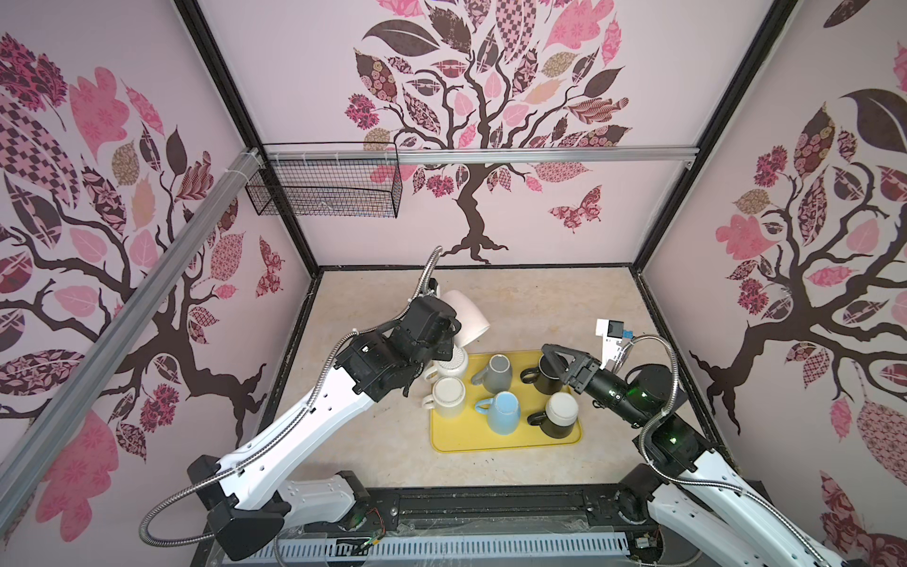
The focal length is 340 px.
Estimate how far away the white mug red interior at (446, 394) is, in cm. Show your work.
Opposite edges: (425, 396), (466, 391)
True span ≈ 10.3 cm
Apparent span = sqrt((466 - 425)^2 + (396 - 391)^2) = 41 px
Distance from the camera = focal length * true span / apparent span = 340 * 10.3 / 41 = 85.4 cm
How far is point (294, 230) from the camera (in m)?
1.098
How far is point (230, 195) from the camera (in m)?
0.789
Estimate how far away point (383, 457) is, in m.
0.833
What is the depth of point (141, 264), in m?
0.602
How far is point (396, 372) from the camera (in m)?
0.453
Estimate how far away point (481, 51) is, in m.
0.772
